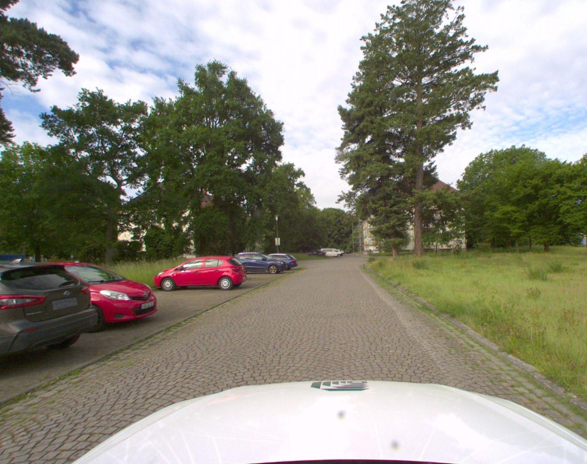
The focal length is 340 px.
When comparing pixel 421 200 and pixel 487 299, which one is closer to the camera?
pixel 487 299

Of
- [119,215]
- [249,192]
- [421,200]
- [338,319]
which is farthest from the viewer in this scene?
[249,192]

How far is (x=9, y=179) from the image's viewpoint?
155 feet

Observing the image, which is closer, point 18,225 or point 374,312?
point 374,312

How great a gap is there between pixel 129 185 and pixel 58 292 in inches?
1612

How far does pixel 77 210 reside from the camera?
33.8 m

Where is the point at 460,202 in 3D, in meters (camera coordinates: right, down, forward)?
(15.68, -2.71, 30.66)

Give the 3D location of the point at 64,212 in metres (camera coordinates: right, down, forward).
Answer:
(-19.91, -1.60, 33.36)

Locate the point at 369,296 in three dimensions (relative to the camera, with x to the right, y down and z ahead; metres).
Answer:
(2.47, 2.03, 10.63)

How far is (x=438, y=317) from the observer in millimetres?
7106

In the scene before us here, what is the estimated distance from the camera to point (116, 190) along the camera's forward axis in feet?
113

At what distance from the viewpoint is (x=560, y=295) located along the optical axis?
762 centimetres

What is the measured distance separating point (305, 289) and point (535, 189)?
3428 cm

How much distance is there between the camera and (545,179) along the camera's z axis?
1471 inches

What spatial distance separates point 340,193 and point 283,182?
28.1ft

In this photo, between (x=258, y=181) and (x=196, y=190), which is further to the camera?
(x=196, y=190)

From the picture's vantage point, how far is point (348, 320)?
6957 millimetres

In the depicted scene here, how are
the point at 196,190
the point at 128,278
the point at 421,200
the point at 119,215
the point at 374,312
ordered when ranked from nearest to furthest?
1. the point at 374,312
2. the point at 128,278
3. the point at 421,200
4. the point at 119,215
5. the point at 196,190

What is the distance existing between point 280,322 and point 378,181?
32380mm

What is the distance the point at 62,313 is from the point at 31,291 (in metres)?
0.54

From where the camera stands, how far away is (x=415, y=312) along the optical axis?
25.6 ft

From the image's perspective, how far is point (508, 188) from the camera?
1516 inches

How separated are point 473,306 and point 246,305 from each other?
6034 millimetres
